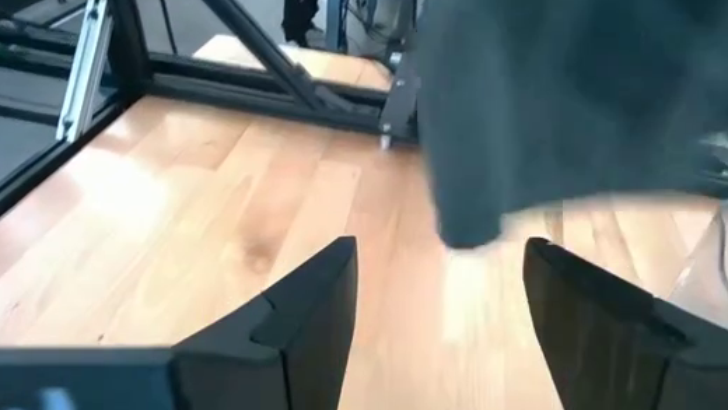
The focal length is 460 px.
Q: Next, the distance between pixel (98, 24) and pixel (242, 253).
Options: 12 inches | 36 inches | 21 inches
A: 12 inches
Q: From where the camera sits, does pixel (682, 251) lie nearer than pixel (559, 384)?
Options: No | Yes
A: No
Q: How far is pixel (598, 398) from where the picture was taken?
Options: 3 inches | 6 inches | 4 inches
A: 3 inches
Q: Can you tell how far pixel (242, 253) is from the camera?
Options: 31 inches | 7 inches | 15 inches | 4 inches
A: 15 inches
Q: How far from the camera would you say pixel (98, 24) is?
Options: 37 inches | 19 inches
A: 19 inches
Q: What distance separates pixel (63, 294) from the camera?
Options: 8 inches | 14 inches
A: 14 inches
